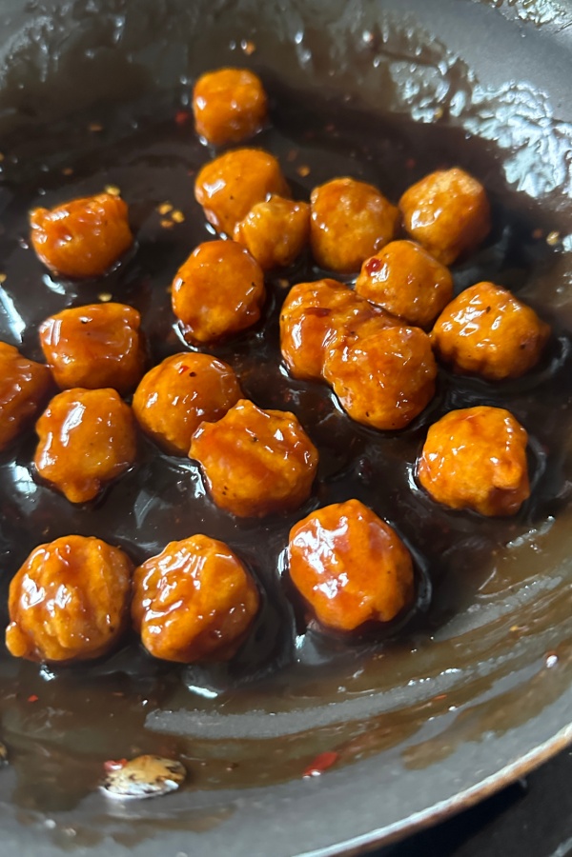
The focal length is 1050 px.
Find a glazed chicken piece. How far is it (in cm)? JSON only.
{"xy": [350, 567], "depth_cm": 25.6}
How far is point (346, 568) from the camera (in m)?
0.256
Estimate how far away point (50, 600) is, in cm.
25.8
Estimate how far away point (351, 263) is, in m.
0.311
